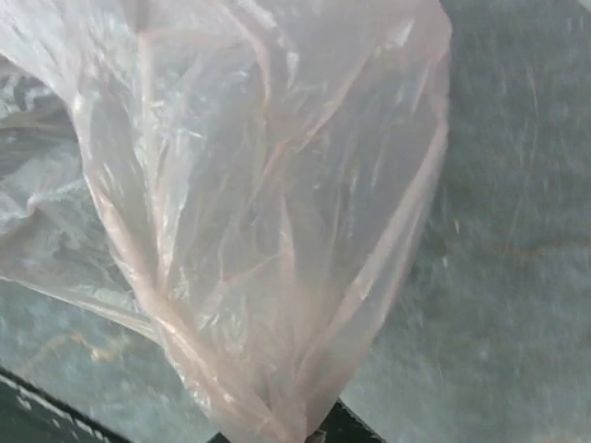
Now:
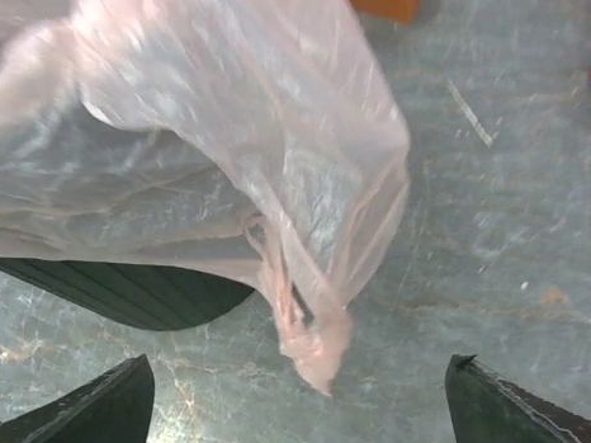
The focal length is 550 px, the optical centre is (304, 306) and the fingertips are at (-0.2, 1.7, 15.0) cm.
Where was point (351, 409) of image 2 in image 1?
[465, 382]
